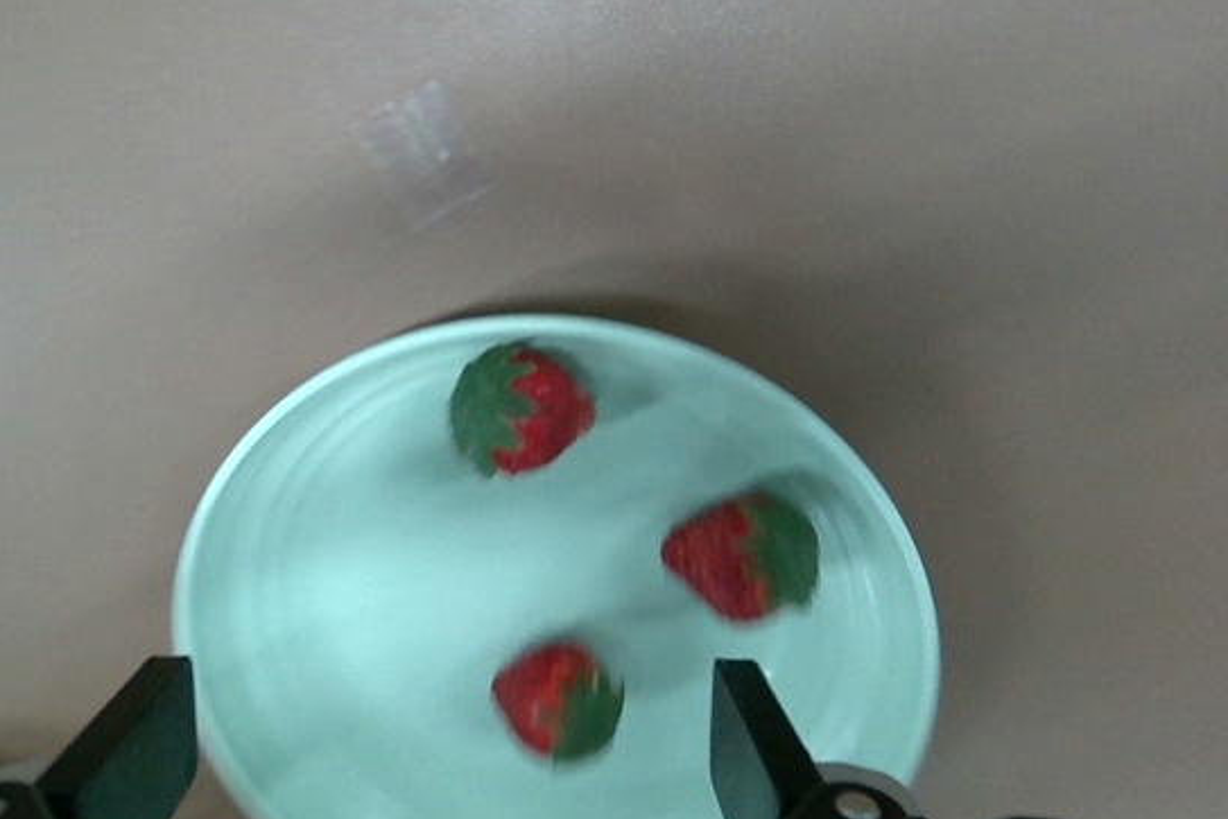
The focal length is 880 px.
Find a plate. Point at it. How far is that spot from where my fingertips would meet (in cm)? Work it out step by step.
Where the fingertips would meet: at (456, 678), depth ≈ 16.4 cm
Plate: at (324, 541), depth ≈ 24.2 cm
Ahead = object depth - fingertip depth = 24.2 - 16.4 = 7.8 cm
Right of the fingertips ≈ -4.1 cm
Down from the fingertips ≈ -0.8 cm
Distance = sqrt(ahead^2 + right^2 + down^2) = sqrt(7.8^2 + (-4.1)^2 + (-0.8)^2) = 8.8 cm
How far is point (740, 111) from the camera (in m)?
0.203
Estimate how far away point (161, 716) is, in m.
0.136
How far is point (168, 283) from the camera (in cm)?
23.3
